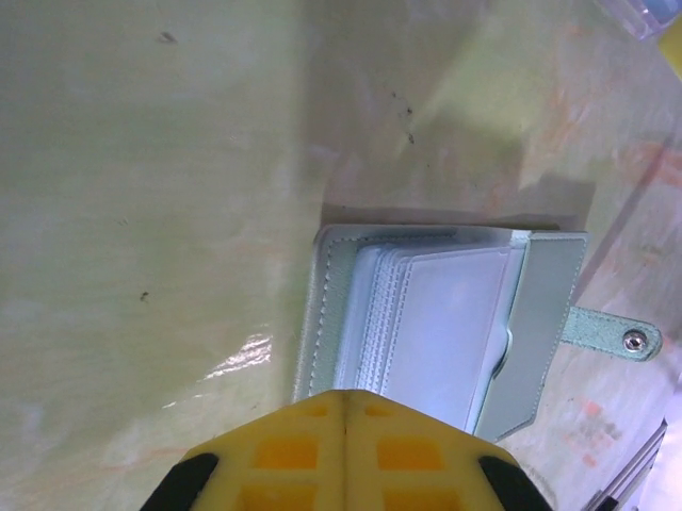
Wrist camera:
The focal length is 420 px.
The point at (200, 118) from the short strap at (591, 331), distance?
222 mm.

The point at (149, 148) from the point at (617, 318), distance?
231 mm.

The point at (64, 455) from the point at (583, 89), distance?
208 mm.

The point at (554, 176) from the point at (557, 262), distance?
38 mm.

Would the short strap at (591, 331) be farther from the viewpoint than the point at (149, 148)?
Yep.

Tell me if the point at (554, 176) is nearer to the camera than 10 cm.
Nope.

